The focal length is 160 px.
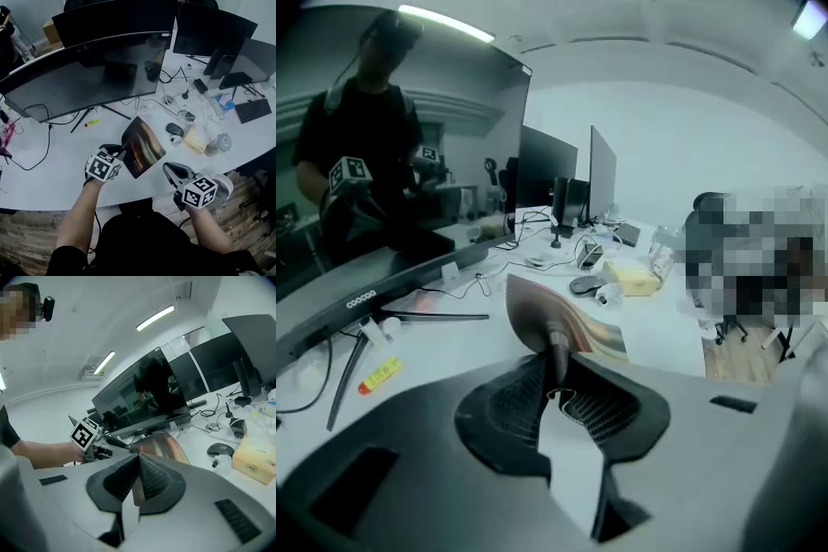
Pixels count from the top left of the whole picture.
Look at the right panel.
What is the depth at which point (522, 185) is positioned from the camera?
0.676 metres

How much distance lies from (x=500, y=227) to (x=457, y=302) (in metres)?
0.183

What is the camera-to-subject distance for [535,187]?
736 millimetres

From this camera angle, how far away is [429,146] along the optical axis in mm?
145

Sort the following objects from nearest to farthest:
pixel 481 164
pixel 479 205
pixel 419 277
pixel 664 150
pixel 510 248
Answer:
pixel 481 164, pixel 479 205, pixel 419 277, pixel 510 248, pixel 664 150

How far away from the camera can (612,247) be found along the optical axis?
2.035 ft

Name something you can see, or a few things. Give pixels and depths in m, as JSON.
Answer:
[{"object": "curved monitor", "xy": [414, 275], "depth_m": 0.204}, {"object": "mouse", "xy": [585, 286], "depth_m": 0.373}]

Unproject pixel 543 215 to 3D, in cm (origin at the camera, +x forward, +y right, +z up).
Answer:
(101.2, -5.3, 39.5)

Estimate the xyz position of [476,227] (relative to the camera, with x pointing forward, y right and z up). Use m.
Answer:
(0.270, -0.136, 0.088)

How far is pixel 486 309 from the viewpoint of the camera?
0.310m

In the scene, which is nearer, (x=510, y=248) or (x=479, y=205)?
(x=479, y=205)

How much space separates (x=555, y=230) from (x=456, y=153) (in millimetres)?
476

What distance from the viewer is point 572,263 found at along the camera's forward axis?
0.513 meters

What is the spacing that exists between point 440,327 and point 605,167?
36.93 inches

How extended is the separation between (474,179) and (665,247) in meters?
0.454

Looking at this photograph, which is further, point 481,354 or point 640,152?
point 640,152

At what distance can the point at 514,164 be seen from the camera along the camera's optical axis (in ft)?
0.911

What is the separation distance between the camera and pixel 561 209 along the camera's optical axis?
730mm
